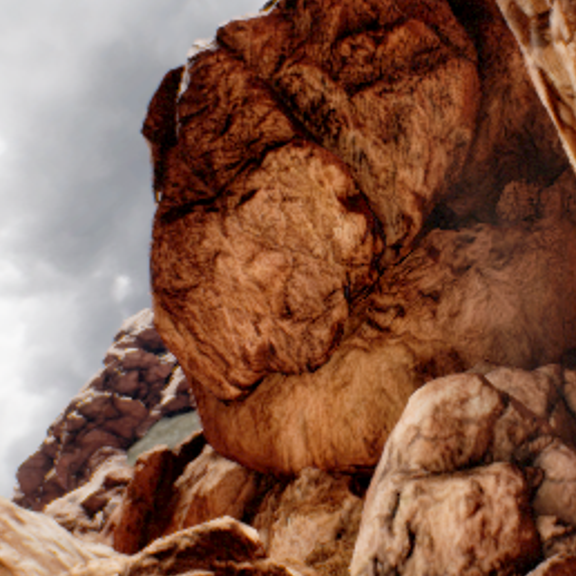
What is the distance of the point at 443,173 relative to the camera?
33548mm

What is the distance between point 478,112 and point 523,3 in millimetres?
17174

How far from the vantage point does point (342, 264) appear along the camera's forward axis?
107ft

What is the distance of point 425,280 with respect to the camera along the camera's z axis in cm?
3712

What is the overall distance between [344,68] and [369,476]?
2136 centimetres

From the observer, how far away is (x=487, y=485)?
85.9 ft

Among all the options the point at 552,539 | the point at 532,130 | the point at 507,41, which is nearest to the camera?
the point at 552,539

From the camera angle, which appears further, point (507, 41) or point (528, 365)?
point (528, 365)

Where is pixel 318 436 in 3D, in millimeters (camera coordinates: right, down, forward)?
(1764, 7352, 36697)

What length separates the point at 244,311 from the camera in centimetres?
3466

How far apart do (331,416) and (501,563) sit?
12691 mm

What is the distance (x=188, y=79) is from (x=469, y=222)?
16288 millimetres

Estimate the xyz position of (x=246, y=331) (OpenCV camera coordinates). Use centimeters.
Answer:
(-170, 196, 3487)

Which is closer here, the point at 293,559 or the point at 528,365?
the point at 293,559

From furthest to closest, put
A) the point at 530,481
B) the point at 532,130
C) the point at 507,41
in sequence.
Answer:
the point at 532,130
the point at 507,41
the point at 530,481

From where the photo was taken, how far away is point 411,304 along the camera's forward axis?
120ft

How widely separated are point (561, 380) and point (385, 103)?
14.9 meters

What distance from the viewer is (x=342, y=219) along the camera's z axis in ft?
102

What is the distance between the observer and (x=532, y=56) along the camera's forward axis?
16972 millimetres

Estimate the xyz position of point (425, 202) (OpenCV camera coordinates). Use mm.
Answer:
(6765, -4217, 33822)

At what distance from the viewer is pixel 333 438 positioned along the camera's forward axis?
36474mm

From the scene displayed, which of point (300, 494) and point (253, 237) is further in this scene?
point (300, 494)

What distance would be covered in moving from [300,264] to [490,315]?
34.3ft
